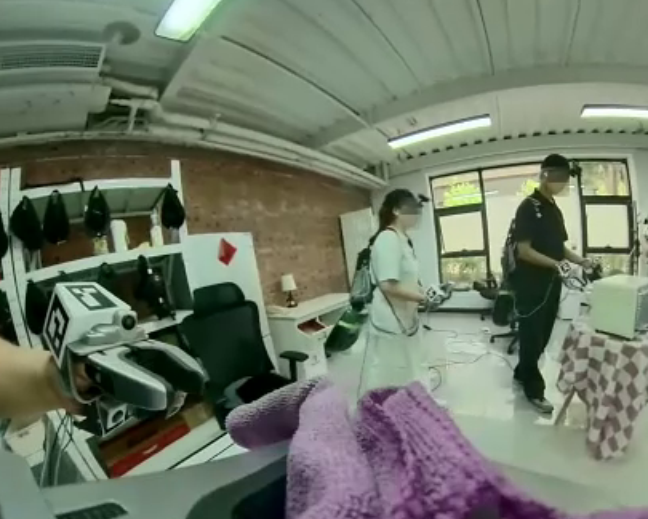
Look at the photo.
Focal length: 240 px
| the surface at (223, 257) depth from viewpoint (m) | 1.86 |
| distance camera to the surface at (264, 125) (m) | 3.04 |
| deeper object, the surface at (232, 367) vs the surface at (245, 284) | surface at (245, 284) |
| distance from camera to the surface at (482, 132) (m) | 3.41 |
